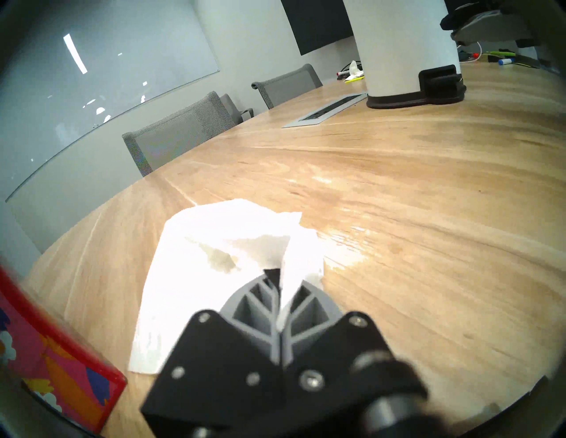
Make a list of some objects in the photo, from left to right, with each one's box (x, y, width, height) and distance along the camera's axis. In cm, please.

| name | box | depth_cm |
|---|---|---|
| gray mesh chair | [122, 92, 113, 84] | 83.2 |
| gray mesh chair | [220, 94, 34, 31] | 237.1 |
| gray mesh chair | [251, 64, 71, 45] | 108.5 |
| black screen | [281, 0, 72, 55] | 107.9 |
| white cylindrical bin | [344, 0, 122, 108] | 27.1 |

